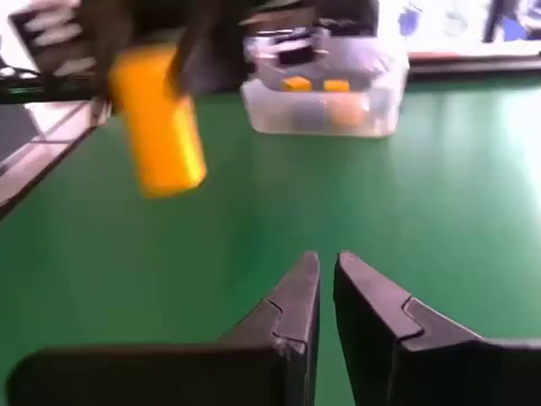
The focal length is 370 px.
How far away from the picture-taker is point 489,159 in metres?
0.38

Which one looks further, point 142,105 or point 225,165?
point 225,165

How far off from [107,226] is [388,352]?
33.4 cm

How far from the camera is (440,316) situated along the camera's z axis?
6.5 cm

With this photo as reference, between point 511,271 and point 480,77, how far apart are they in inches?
16.42

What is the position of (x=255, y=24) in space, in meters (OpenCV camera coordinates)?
(-0.009, -0.112, 0.232)

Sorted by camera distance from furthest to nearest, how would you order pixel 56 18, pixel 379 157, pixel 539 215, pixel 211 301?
1. pixel 379 157
2. pixel 539 215
3. pixel 211 301
4. pixel 56 18

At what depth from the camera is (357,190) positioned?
35.6 cm

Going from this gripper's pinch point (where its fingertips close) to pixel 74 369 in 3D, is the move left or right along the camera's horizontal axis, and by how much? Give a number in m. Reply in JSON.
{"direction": "left", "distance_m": 0.037}

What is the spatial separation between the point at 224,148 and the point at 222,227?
0.14m

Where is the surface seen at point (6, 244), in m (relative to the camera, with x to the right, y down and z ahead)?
(-0.235, 0.037, 0.341)

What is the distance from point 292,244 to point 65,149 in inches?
13.64

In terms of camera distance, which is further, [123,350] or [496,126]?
[496,126]

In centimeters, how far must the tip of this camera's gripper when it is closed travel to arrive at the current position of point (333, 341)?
14.3

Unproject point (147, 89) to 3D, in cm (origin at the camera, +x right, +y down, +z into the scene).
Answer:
(-5.8, -5.3, 17.7)

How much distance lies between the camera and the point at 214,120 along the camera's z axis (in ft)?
1.69

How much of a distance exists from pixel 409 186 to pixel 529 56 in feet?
1.39

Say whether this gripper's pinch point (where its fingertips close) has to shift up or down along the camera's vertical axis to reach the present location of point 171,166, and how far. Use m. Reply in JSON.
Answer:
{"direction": "up", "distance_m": 0.038}

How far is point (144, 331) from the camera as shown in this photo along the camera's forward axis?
0.831 feet

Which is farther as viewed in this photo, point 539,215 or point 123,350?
point 539,215

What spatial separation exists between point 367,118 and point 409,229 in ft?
0.55

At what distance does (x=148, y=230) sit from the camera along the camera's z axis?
0.34 meters

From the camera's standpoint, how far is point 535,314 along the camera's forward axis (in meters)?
0.23

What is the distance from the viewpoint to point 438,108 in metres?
0.48

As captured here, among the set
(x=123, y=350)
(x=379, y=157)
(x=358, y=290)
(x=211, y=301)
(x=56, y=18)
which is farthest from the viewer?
(x=379, y=157)

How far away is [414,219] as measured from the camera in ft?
1.03

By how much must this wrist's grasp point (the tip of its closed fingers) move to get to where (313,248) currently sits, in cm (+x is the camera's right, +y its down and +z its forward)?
(1.8, 1.8, 19.1)
